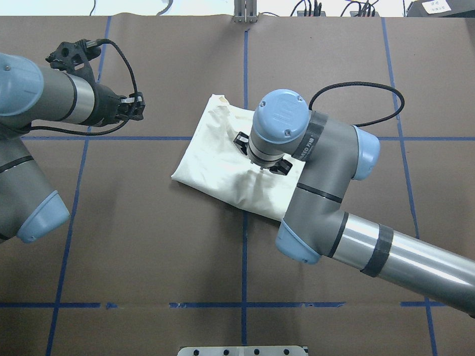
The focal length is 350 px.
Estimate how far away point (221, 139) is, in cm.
87.8
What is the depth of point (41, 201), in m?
0.501
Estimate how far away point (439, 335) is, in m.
0.739
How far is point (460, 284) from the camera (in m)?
0.480
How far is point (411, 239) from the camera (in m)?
0.511
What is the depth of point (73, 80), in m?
0.518
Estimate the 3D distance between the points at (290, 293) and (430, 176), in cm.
44.8
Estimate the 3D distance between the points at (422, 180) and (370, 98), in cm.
25.4
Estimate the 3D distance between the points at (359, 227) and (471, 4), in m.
1.021
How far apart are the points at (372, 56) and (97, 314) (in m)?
0.948
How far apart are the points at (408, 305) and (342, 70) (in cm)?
62.1
